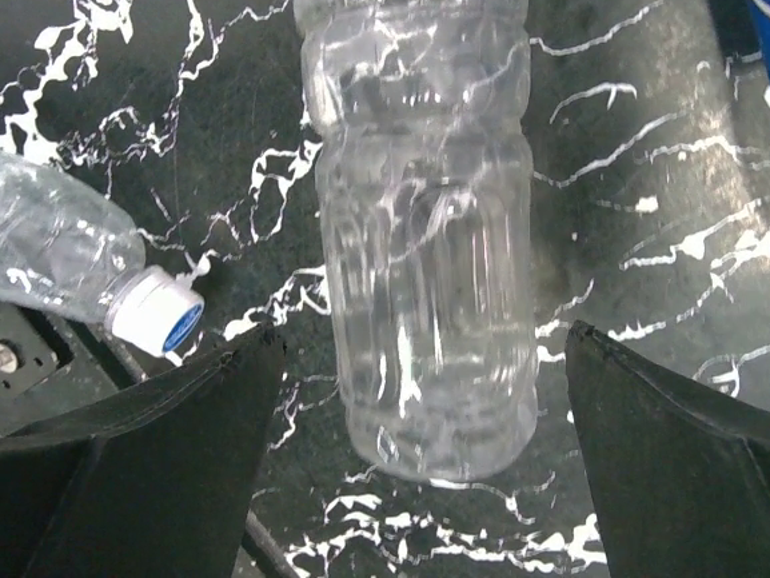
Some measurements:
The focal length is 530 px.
Query: tool tip to the white cap at x=155, y=311, distance please
Report lengths in centimeters. Answer in JSON.
Result: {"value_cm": 12.4}
